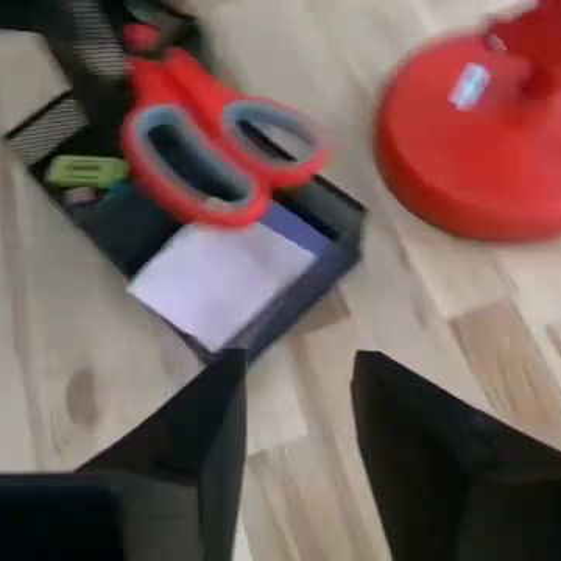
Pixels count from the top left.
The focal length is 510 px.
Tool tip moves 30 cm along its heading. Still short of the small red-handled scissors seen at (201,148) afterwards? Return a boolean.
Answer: false
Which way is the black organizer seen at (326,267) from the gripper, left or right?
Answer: right
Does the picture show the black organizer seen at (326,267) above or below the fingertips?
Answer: above
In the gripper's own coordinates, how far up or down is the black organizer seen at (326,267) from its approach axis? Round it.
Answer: 3 cm down
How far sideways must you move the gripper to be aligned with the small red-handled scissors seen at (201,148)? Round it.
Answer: 4 cm to the left
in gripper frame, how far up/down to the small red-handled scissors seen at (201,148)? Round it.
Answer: 3 cm up
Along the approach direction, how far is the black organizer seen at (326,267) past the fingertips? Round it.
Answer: 15 cm
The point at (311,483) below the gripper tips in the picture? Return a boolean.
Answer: true
